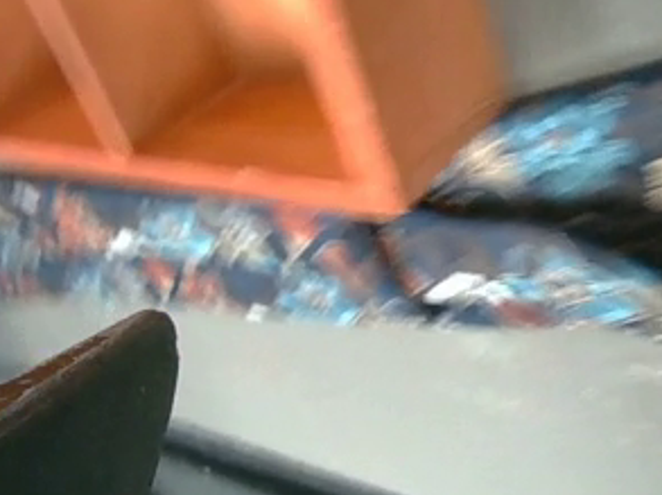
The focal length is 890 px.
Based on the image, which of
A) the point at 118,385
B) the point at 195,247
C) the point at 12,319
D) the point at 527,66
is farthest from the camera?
the point at 12,319

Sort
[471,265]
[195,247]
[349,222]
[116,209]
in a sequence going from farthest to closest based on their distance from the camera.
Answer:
[116,209]
[195,247]
[349,222]
[471,265]

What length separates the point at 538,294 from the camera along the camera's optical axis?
222 mm

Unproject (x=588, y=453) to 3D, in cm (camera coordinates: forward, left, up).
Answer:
(28.0, -8.3, -6.6)

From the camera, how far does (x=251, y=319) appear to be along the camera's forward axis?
1.203 feet

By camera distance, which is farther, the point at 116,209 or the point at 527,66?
the point at 116,209

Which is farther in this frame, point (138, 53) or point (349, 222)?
point (349, 222)

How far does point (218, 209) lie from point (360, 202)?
0.121m

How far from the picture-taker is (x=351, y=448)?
1.268 ft

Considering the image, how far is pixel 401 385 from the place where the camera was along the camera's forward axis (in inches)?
12.81

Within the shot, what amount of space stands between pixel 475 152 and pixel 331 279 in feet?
0.260

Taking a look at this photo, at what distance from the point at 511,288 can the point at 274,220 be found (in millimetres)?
87

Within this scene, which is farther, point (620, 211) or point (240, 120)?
point (240, 120)

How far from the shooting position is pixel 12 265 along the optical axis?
0.469m

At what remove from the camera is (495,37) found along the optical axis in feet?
0.655

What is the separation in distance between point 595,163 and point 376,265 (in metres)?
0.080

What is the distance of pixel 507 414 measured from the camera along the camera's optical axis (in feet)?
0.967

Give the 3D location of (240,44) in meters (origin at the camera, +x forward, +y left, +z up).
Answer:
(0.253, 0.025, 0.057)

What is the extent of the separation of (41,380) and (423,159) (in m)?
0.098

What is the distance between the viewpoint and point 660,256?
19.5 centimetres

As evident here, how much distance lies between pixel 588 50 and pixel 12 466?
0.463ft

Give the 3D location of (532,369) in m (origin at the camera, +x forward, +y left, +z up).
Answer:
(0.271, -0.063, -0.038)

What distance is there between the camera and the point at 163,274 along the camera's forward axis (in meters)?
0.367
